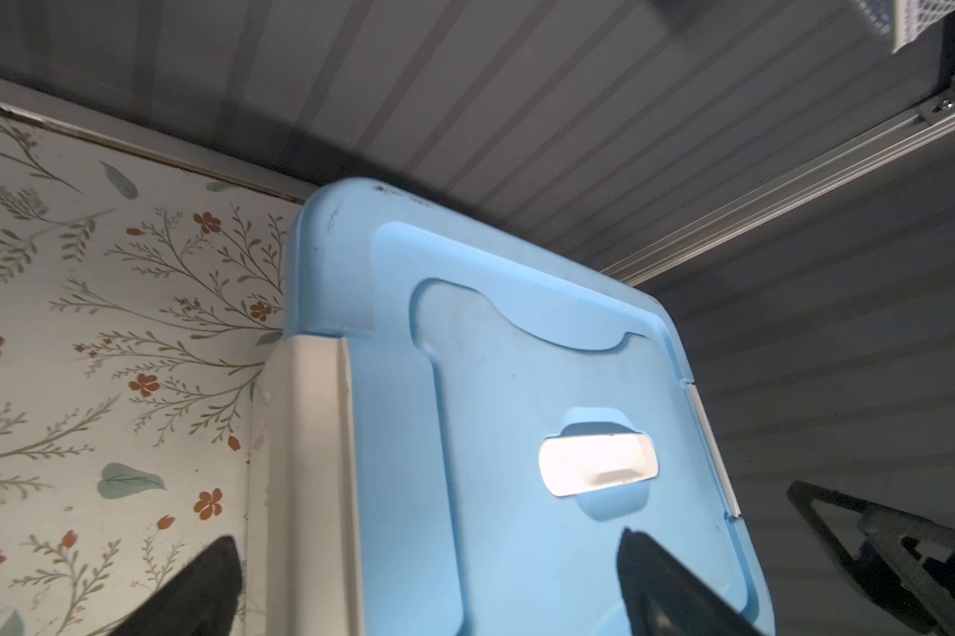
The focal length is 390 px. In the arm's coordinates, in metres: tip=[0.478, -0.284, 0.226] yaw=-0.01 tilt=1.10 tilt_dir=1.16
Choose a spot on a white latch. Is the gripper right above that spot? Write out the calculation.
White latch: pixel (307, 467)
Where the gripper would land: (365, 560)
Error right in the picture ≈ -0.020 m
Error up in the picture ≈ 0.023 m
Picture right, in the arm's axes = (cos(yaw), sin(yaw)) = (cos(-0.01), sin(-0.01)) = (1.000, -0.010)
Picture up, in the arm's axes = (-sin(yaw), cos(yaw)) = (0.010, 1.000)
Move = error right × picture right + error up × picture up = -0.020 × (1.000, -0.010) + 0.023 × (0.010, 1.000) = (-0.020, 0.023) m
New position = tip + move = (0.478, -0.284) + (-0.020, 0.023) = (0.458, -0.261) m
Length of the move = √((-0.020)² + 0.023²) = 0.030 m
Lined up (within 0.02 m)? 0.030 ≥ 0.02, so no
